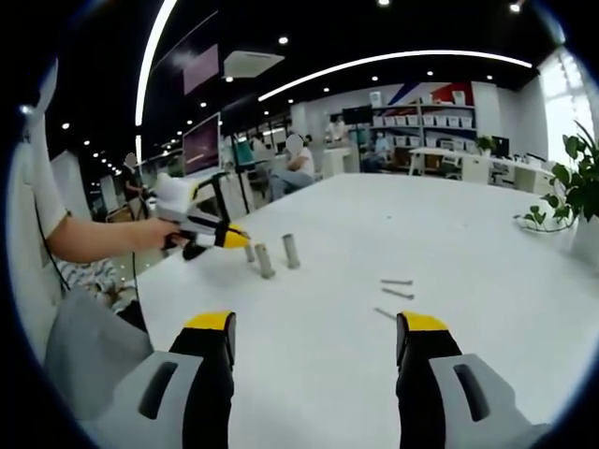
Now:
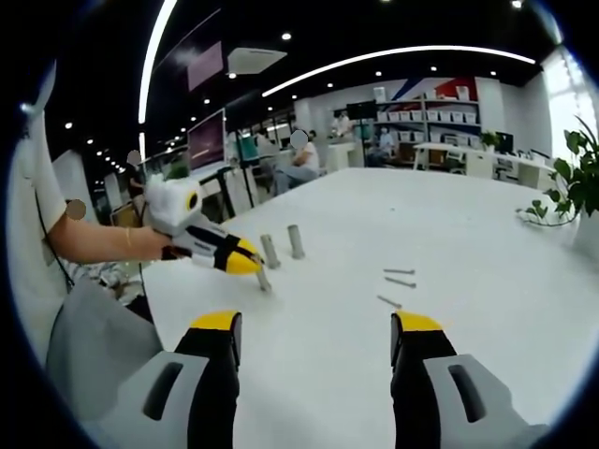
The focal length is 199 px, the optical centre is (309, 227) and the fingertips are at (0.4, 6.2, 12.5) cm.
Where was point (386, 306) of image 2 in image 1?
[384, 318]
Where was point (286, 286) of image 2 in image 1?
[281, 295]
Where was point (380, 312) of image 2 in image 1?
[378, 323]
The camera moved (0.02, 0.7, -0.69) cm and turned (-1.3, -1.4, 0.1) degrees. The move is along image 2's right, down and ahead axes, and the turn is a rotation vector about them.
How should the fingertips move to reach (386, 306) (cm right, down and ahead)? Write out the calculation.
Match in image 1: (384, 318)
Lens distortion: too large to triangulate
Estimated depth ≈ 23.6 cm
Right of the camera ≈ 10.3 cm
Down from the camera ≈ 10.6 cm
From the fingertips = (right, down, depth) - fingertips = (10.3, 10.6, 23.6) - (0.4, 6.2, 12.5) = (9.9, 4.4, 11.1) cm
Would closing now pinch that exact spot? no
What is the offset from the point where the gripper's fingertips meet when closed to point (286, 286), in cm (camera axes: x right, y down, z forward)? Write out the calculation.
Match in image 1: (281, 295)
Lens distortion: small
Corrected for the turn = (281, 295) rotated by (1.3, 1.4, -0.1) degrees = (286, 290)
Shift in y = 290 - 286 = 4 px, too small to triangulate
Estimated depth ≈ 31.1 cm
Right of the camera ≈ -3.7 cm
Down from the camera ≈ 9.6 cm
From the fingertips = (right, down, depth) - fingertips = (-3.7, 9.6, 31.1) - (0.4, 6.2, 12.5) = (-4.1, 3.4, 18.6) cm
Would closing now pinch that exact spot? no
